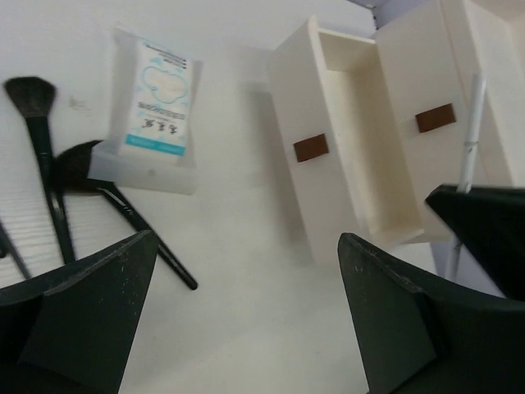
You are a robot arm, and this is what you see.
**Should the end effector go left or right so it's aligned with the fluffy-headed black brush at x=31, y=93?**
Left

